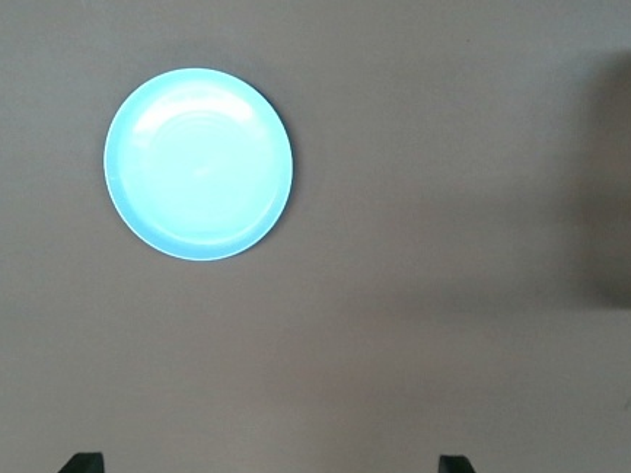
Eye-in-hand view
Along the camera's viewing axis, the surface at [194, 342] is 60.3 centimetres out.
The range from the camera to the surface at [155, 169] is 56.7 centimetres.
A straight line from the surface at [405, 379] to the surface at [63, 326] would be 37.7 centimetres long.
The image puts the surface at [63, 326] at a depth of 60.3 centimetres.
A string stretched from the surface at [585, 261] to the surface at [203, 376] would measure 42.0 centimetres.
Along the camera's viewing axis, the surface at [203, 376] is 60.9 centimetres out.
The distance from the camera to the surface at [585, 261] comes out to 58.0 centimetres.
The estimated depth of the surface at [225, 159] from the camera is 56.4 centimetres.
